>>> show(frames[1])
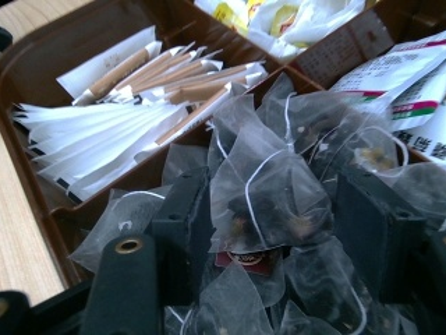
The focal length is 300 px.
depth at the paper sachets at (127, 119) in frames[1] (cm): 14.9
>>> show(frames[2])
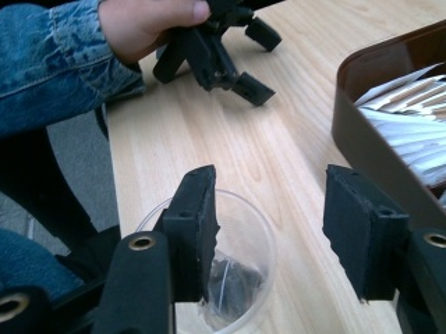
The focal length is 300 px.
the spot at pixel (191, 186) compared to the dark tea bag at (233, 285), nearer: spot at pixel (191, 186)
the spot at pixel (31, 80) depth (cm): 28.8
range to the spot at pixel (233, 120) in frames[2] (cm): 31.1
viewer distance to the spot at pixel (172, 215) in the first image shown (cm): 7.3
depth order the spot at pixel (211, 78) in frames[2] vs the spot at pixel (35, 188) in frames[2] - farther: spot at pixel (35, 188) in frames[2]
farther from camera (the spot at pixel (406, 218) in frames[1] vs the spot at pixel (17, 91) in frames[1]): spot at pixel (17, 91) in frames[1]
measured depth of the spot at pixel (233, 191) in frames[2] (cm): 26.2
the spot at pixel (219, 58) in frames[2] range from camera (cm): 27.8
